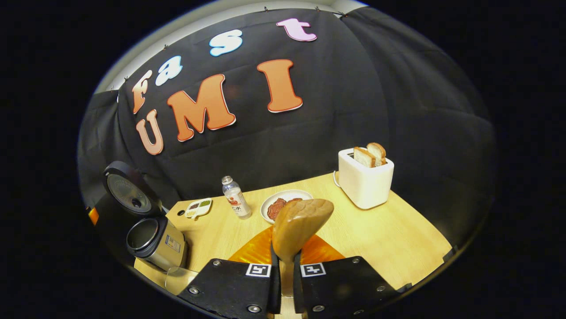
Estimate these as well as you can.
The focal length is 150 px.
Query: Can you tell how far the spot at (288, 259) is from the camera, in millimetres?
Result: 83 mm
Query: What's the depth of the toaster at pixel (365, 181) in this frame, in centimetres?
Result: 34.2 cm
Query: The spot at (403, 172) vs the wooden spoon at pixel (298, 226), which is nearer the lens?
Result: the wooden spoon at pixel (298, 226)
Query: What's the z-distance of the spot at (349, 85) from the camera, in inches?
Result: 21.2 in
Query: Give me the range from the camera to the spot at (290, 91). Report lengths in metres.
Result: 0.548 m
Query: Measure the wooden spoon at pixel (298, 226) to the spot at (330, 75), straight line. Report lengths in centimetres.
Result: 70.4 cm
